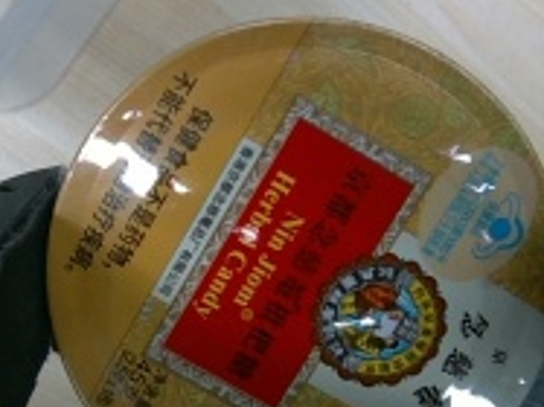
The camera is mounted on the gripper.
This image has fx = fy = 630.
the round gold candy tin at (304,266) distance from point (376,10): 19.7 centimeters
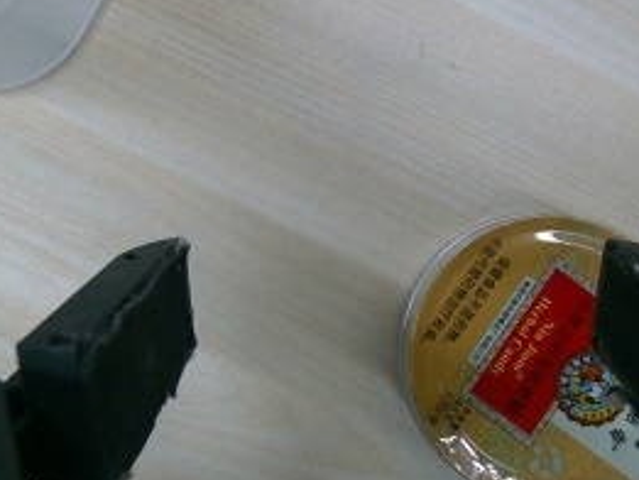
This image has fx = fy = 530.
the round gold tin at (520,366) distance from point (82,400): 9.7 centimeters
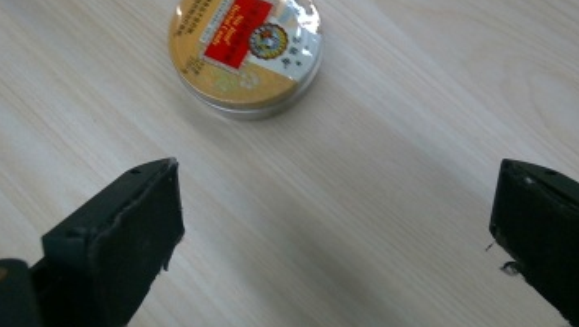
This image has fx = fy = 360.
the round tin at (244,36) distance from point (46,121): 10.7 centimeters
